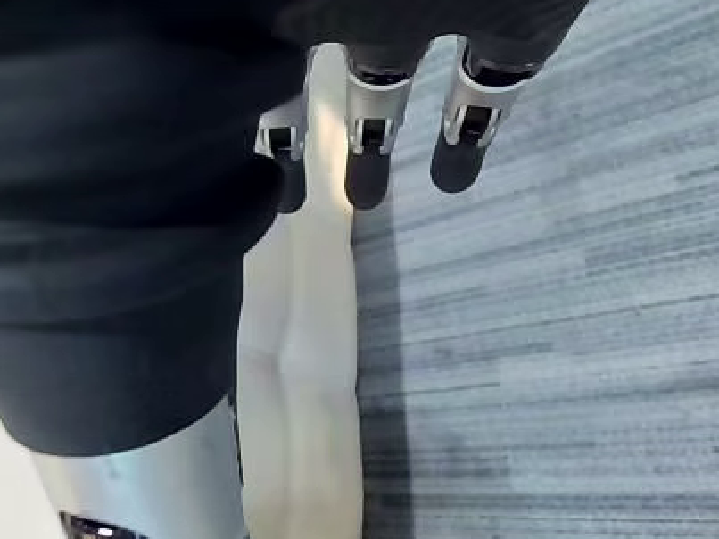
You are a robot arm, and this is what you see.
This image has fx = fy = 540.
1. Between pixel column 484, row 65 and pixel column 446, row 350, which is at greater depth? Answer in a sentence.
The farther one is pixel column 446, row 350.
2. When you look at this photo, can you tell me which of the two, pixel column 609, row 107 or pixel column 168, row 484, is positioned farther away from the camera that took it? Tell me briefly.
Pixel column 609, row 107, by depth.
3. From this vantage point, how far off is pixel column 496, row 479? Round it. Tell me briefly.
Maybe 24 inches.
4. Calculate the distance from pixel column 168, row 484 to pixel column 609, row 107. Round it. Tell me briefly.
Best guess: 29 inches.
